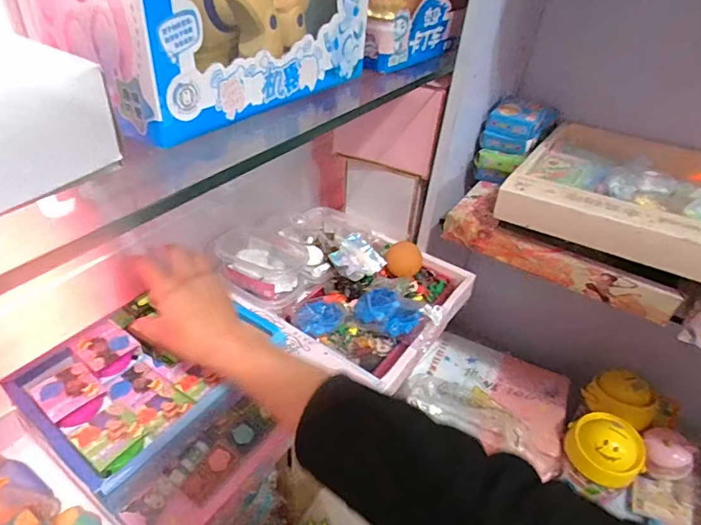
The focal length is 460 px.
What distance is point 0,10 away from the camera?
32.8 centimetres

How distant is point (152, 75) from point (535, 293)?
86.3 cm

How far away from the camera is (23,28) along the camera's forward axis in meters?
0.335

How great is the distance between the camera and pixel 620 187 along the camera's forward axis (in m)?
0.600

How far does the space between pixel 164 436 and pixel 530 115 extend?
0.606 meters

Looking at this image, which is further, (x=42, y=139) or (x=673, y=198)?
(x=673, y=198)

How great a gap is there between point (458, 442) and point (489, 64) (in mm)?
488

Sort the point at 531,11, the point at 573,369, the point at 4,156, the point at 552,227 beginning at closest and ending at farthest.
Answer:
the point at 4,156 < the point at 552,227 < the point at 531,11 < the point at 573,369

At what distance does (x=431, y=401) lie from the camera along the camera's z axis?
794 millimetres

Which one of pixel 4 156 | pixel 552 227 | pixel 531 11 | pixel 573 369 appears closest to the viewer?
pixel 4 156

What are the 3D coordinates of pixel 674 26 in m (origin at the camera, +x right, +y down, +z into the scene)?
(0.531, -0.389, 0.783)

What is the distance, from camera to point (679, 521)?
764 millimetres

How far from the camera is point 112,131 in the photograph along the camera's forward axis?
10.32 inches

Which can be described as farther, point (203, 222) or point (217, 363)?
point (203, 222)

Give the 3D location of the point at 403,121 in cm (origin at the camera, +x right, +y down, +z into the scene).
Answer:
(7.3, -19.6, 63.9)

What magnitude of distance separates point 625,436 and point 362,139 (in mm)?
608

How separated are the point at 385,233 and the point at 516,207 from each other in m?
0.228

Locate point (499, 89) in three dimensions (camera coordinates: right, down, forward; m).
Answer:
(0.220, -0.258, 0.692)

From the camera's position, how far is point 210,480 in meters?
0.427

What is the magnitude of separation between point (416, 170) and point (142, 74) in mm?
439

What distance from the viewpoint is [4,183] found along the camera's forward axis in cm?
21.2

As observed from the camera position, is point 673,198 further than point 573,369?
No

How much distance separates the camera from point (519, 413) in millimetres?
831
